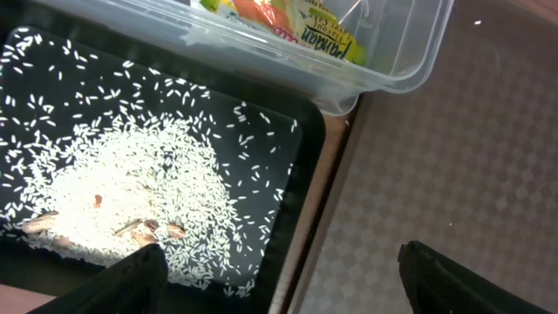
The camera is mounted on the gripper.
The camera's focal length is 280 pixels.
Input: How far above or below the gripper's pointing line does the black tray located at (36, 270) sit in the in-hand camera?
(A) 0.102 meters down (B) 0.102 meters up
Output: (A) 0.102 meters down
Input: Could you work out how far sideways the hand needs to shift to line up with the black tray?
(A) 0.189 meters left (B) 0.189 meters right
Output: (A) 0.189 meters left
